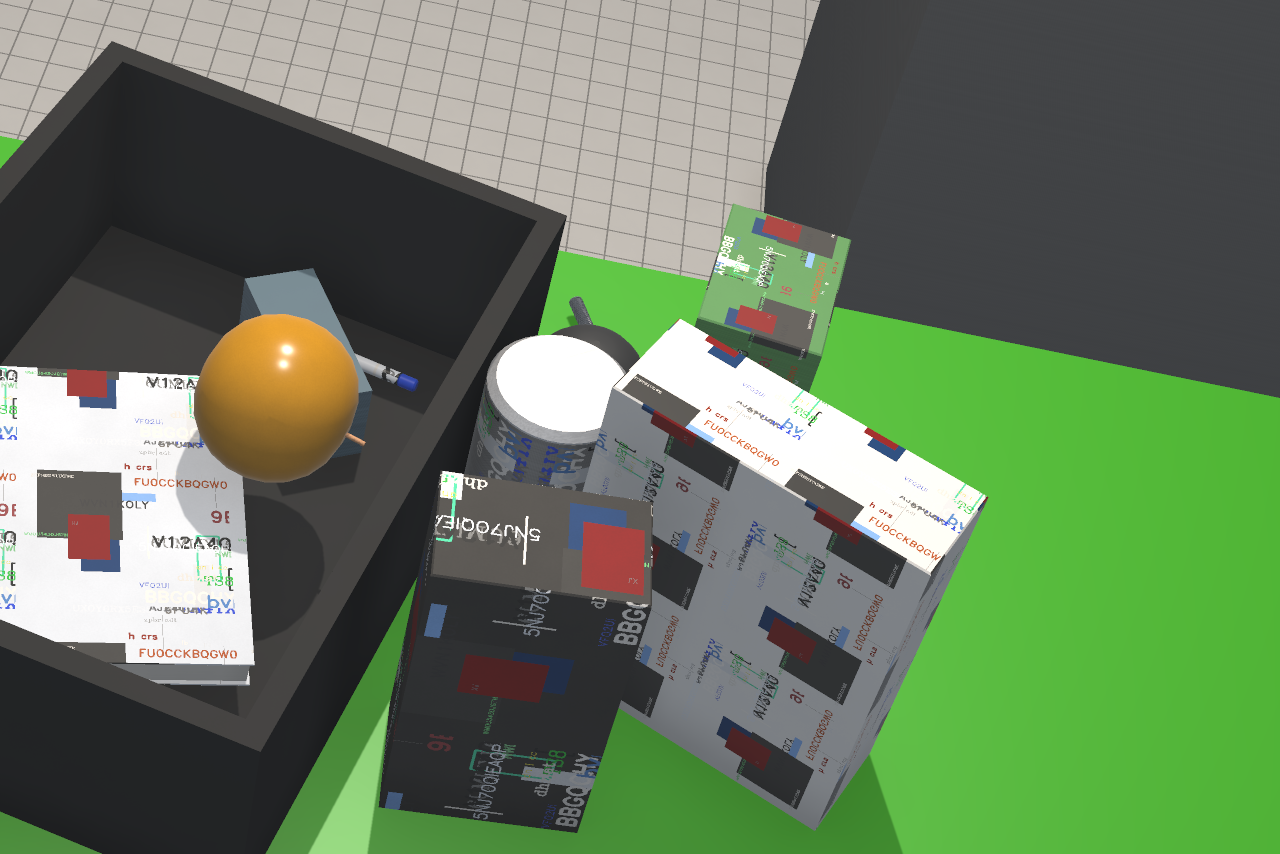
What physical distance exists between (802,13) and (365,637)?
197.5cm

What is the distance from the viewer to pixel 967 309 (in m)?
2.190

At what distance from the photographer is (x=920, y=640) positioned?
114.5cm

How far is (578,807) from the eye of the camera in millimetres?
1132

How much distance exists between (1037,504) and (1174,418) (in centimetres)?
12.8

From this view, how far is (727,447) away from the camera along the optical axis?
1.065 meters

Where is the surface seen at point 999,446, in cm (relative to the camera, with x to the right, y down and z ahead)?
(20.5, 1.1, 138.9)

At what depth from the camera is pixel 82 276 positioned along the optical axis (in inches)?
52.26

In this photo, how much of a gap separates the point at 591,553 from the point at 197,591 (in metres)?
0.216

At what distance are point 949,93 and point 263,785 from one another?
1154 mm

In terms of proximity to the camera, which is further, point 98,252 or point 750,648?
point 98,252

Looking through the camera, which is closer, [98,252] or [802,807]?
[802,807]

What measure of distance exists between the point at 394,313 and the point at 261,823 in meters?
0.359

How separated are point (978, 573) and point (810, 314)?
0.703 ft

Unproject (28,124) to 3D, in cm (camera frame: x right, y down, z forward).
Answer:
(-64.7, -32.0, 257.3)

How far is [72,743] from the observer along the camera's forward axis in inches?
40.87

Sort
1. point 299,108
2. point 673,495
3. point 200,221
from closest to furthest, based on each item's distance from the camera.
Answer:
point 673,495, point 200,221, point 299,108

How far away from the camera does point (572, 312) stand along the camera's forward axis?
139.2 centimetres

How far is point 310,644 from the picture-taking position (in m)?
1.041

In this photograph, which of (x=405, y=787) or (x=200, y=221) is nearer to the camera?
(x=405, y=787)

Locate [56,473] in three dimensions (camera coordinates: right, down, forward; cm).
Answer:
(-28.0, 2.2, 116.8)

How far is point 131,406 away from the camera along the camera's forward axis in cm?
120.6

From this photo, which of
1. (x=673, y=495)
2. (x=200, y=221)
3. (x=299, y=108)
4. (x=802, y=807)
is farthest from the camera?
(x=299, y=108)
